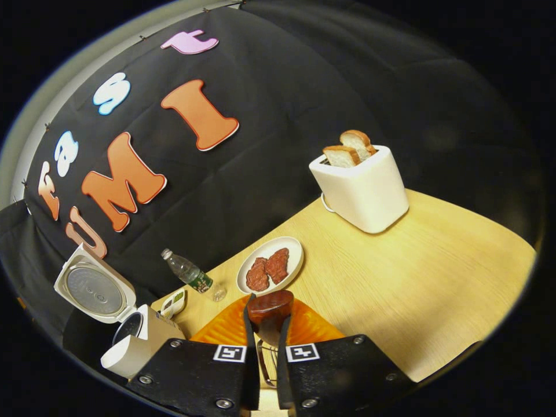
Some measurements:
measured depth of point <215, 120> ... 50 centimetres
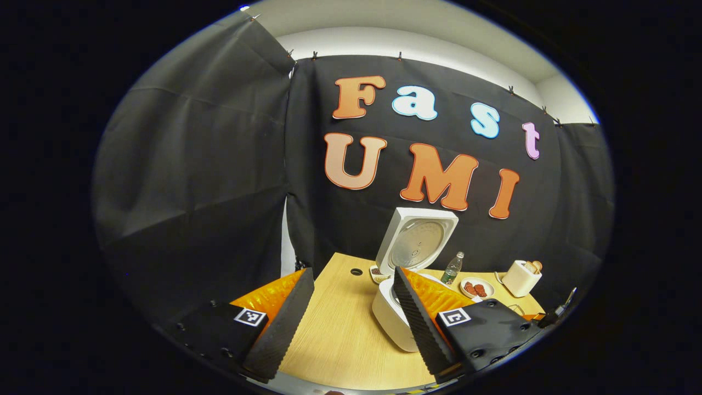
measured depth of point <382, 136> ... 80 centimetres
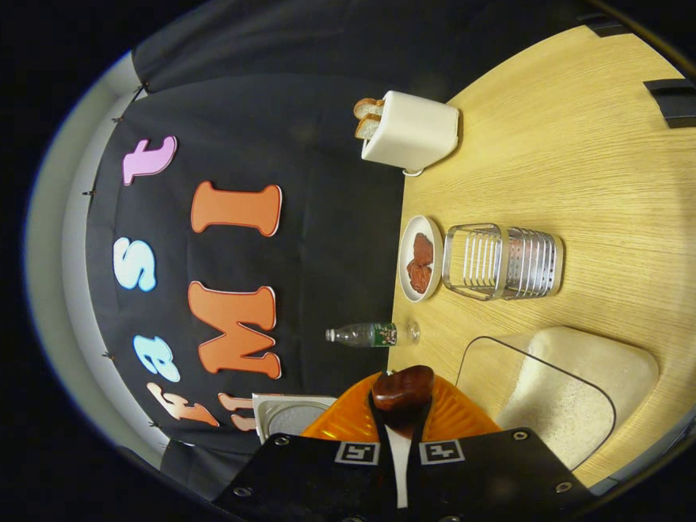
measured depth of point <289, 378> ... 77 centimetres
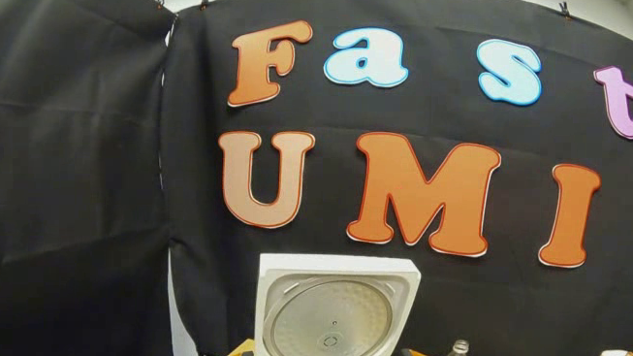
measured depth of point <68, 243> ... 58 centimetres
